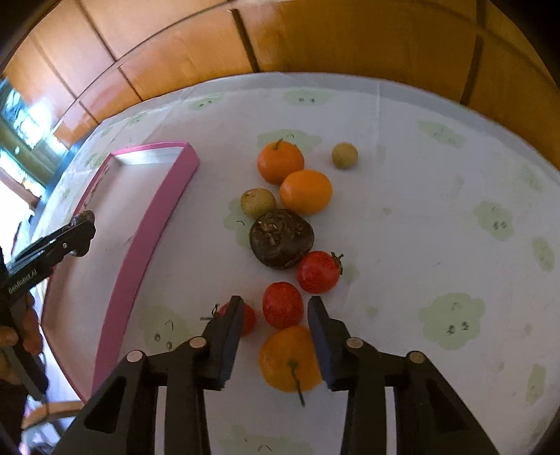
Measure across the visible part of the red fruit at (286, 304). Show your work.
Physical size ≈ 2.4 cm
Edges: (263, 308), (302, 302)
Apparent size = √((302 - 263)² + (308 - 302)²) = 39 px
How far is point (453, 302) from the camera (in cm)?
11.6
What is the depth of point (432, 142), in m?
0.17
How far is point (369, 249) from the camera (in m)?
0.15
